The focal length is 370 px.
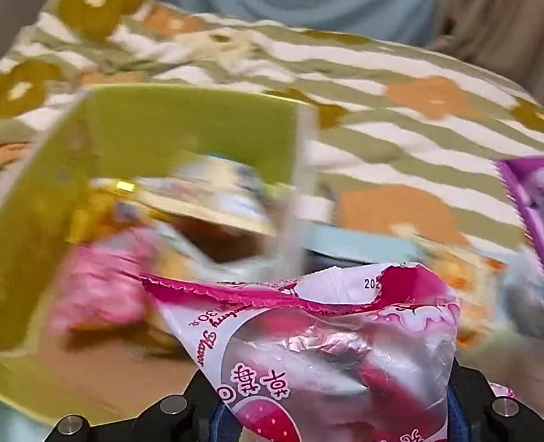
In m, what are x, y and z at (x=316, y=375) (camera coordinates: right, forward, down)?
(0.009, 0.076, 0.034)

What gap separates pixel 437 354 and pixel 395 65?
42.76 inches

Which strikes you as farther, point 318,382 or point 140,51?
point 140,51

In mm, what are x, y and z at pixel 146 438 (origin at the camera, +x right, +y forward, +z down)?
(-29, 65, 45)

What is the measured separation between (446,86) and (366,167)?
1.522ft

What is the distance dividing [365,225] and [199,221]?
0.376 meters

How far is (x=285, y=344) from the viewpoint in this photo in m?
0.079

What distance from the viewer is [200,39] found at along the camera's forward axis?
0.991m

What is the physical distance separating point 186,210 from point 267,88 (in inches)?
26.32

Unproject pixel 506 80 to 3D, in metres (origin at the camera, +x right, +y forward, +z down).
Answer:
(0.846, 1.108, -0.555)

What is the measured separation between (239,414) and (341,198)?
2.006ft

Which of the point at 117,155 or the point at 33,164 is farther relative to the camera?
the point at 117,155

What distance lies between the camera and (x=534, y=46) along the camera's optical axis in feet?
3.623

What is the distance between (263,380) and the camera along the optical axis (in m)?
0.077

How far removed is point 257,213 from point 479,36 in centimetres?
134.8

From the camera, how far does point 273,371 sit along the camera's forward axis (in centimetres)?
7.7

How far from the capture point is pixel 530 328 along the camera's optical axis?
0.312 metres

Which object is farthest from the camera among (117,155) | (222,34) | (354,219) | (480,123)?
(222,34)

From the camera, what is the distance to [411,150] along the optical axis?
29.65 inches

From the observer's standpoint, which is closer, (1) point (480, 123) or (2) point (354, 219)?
(2) point (354, 219)

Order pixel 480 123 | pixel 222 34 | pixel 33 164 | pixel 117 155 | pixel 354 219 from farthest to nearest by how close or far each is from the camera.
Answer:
pixel 222 34 → pixel 480 123 → pixel 354 219 → pixel 117 155 → pixel 33 164

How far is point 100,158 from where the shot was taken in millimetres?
420

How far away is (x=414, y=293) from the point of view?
0.092 meters
